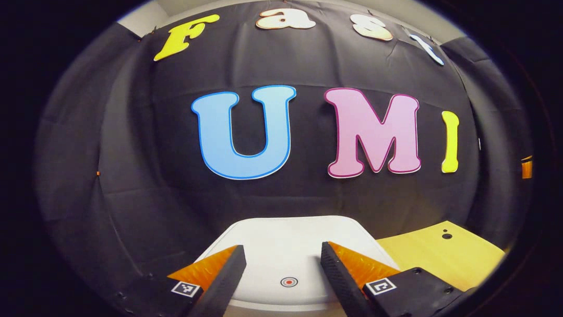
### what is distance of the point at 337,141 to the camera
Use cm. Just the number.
47.7

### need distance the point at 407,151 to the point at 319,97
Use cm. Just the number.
36.0

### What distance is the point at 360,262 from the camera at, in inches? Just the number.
3.6

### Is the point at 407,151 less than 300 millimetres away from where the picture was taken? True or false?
false

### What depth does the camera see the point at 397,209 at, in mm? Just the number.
484

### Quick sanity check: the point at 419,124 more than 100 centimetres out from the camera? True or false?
false

